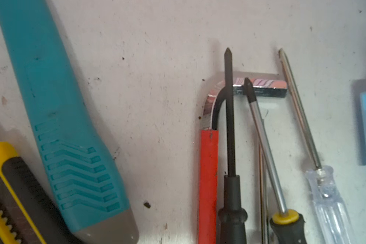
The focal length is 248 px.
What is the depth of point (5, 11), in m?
0.131
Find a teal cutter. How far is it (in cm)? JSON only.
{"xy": [54, 115], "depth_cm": 12.9}
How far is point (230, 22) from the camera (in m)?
0.152
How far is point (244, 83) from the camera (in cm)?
14.0
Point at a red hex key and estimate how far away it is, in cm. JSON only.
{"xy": [207, 201], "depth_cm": 13.8}
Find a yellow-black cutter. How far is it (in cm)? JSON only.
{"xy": [28, 221], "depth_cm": 13.2}
